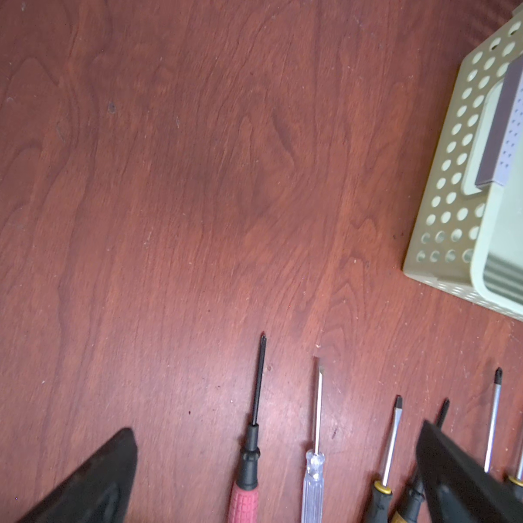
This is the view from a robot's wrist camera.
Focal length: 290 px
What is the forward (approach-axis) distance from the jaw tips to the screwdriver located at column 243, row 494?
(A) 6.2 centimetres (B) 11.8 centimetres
(A) 6.2 centimetres
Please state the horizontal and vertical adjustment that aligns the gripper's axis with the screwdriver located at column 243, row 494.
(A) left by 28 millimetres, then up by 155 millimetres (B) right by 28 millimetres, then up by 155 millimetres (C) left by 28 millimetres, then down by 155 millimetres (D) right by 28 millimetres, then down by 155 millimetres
(C) left by 28 millimetres, then down by 155 millimetres
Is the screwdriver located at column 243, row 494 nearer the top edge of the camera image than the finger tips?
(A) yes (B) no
(B) no
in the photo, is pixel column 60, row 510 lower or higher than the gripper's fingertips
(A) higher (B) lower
(B) lower
